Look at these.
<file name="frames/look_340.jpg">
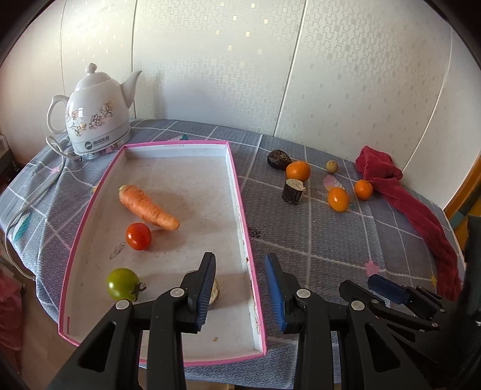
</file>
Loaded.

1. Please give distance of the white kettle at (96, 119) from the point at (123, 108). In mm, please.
Roughly 67 mm.
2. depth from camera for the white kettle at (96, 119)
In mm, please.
Roughly 233 mm.
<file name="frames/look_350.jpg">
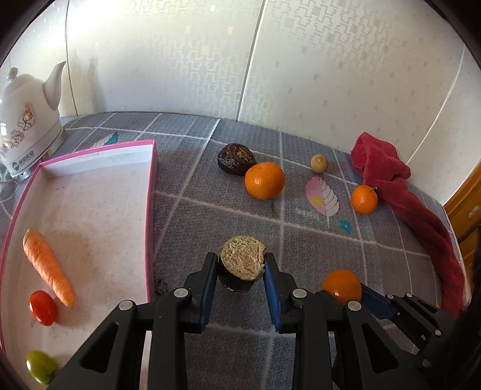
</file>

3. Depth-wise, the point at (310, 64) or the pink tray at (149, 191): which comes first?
The pink tray at (149, 191).
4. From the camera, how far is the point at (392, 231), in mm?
Roughly 201 mm.
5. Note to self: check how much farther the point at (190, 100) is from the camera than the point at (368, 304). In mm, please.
Roughly 155 mm.
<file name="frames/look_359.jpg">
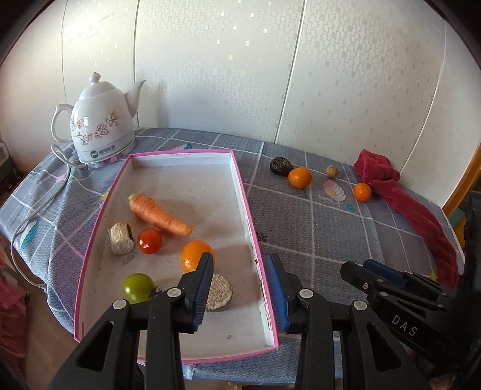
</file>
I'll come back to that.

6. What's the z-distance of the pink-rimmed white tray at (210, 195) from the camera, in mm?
Roughly 267 mm.
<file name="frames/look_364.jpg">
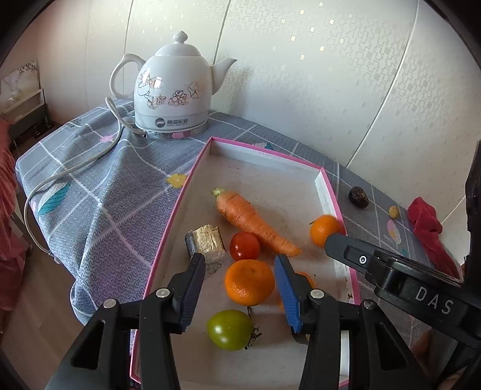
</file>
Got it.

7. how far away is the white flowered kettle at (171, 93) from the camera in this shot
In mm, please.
Roughly 230 mm.
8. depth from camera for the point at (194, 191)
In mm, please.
Roughly 215 mm.
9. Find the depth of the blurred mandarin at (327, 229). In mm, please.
Roughly 179 mm.
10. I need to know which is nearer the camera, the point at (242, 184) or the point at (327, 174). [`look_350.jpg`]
The point at (242, 184).
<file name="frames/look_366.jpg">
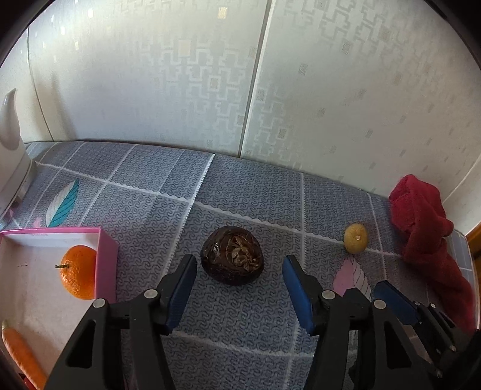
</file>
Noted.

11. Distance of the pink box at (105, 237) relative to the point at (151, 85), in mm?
Roughly 156 mm.
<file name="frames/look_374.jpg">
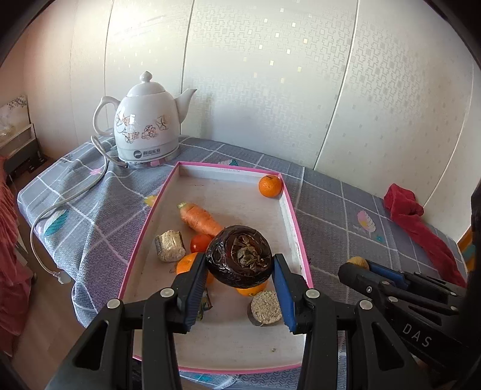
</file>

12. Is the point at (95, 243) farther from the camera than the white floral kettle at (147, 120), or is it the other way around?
The white floral kettle at (147, 120).
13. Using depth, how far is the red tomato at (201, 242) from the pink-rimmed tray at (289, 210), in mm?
Roughly 133 mm.
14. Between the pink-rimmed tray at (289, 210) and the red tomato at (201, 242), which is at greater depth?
The pink-rimmed tray.
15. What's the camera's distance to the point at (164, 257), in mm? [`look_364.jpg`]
Roughly 141 mm.
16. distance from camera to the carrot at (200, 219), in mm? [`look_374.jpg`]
Roughly 221 mm.
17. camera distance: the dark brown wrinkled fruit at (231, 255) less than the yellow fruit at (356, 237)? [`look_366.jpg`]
Yes.
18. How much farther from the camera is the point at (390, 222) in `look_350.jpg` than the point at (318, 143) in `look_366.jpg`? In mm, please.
33 mm.
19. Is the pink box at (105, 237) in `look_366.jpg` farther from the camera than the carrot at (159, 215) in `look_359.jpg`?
No.
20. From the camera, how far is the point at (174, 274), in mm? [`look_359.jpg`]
Roughly 178 mm.
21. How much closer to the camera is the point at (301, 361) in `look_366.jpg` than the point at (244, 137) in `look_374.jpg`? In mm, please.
351 mm.
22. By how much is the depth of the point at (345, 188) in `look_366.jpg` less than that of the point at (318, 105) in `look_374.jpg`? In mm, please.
134 mm.
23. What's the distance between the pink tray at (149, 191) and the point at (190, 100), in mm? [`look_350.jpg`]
Roughly 214 mm.
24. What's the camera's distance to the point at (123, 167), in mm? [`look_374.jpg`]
Roughly 331 mm.
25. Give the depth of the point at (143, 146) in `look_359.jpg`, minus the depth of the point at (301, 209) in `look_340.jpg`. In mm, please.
100 mm.
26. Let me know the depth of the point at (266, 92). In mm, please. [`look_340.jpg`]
Roughly 335 mm.
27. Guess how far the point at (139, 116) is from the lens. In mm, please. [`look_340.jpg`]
Roughly 419 mm.
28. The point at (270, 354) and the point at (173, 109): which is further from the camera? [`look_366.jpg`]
The point at (173, 109).
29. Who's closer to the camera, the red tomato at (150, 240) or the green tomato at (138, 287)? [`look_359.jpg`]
The green tomato.
